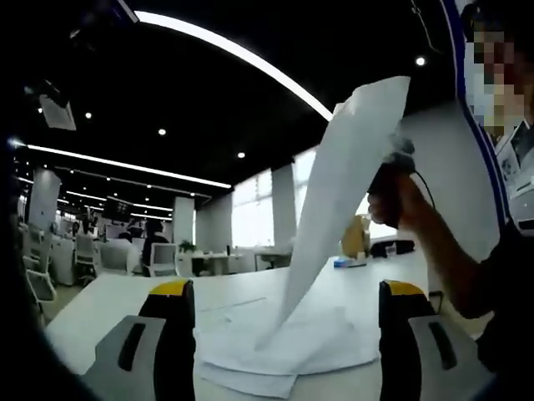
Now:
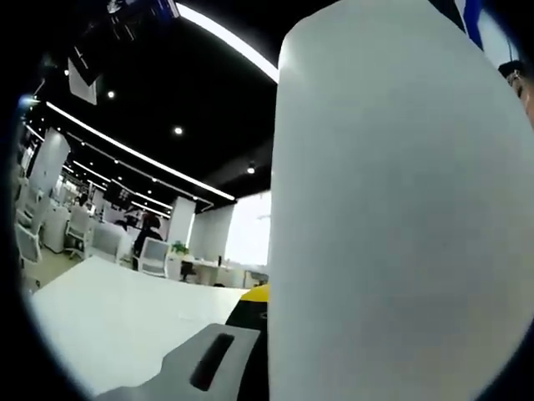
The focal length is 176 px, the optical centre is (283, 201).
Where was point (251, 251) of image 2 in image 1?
[256, 234]
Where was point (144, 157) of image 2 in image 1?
[135, 166]
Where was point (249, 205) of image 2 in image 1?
[247, 189]
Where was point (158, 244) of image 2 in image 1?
[165, 247]
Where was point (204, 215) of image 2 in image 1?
[205, 209]
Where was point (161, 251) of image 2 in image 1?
[169, 254]
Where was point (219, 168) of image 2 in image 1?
[211, 159]
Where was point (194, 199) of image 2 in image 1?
[192, 195]
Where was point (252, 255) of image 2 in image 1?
[258, 238]
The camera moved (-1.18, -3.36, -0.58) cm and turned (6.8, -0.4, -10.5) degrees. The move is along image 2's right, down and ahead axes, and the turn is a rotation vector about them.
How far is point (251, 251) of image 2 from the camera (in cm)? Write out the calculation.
In image 1: (256, 234)
Lens distortion: small
Without the rotation = (256, 234) rotated by (-6.8, 0.4, 10.5) degrees = (249, 250)
Disparity in x = 249 - 251 = -2 px, too small to triangulate
Depth by eye: about 398.2 cm
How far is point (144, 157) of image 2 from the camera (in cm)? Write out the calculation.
In image 1: (135, 166)
Lens distortion: too large to triangulate
Depth by eye: about 301.3 cm
